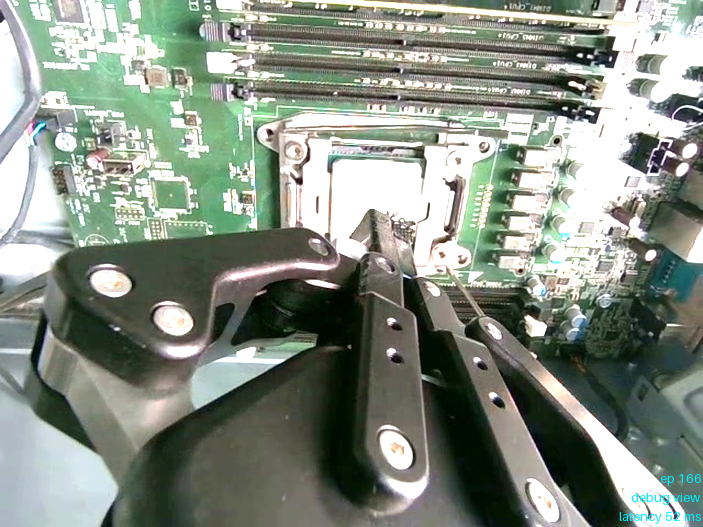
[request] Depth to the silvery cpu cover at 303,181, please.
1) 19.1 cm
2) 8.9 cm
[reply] 1)
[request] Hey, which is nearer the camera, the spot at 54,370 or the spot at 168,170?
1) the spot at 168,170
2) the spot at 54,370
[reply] 2)
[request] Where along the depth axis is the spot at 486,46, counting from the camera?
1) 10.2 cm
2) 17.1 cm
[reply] 2)
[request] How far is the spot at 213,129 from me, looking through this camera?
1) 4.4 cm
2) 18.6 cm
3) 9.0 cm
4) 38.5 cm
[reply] 2)
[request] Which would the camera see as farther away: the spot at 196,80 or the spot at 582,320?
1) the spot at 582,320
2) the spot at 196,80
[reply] 1)
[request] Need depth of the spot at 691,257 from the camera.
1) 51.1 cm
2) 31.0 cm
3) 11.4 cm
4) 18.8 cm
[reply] 4)
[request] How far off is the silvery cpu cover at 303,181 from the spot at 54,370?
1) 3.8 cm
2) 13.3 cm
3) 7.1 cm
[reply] 2)
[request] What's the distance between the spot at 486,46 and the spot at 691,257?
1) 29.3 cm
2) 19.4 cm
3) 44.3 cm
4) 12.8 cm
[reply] 4)
